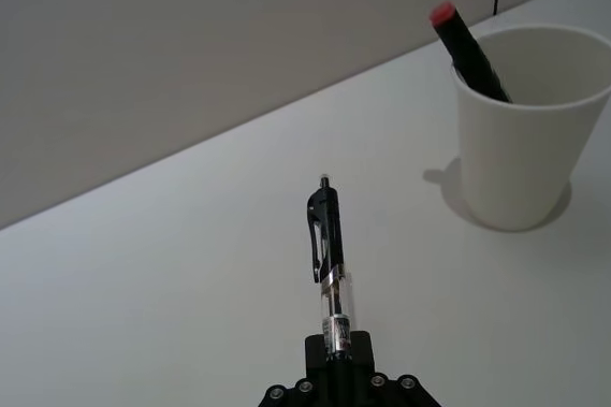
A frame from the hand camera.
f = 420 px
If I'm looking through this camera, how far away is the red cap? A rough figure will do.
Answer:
10 in.
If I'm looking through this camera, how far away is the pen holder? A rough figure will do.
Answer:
10 in.
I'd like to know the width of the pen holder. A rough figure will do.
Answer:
4 in.
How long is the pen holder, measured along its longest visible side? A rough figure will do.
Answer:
5 in.
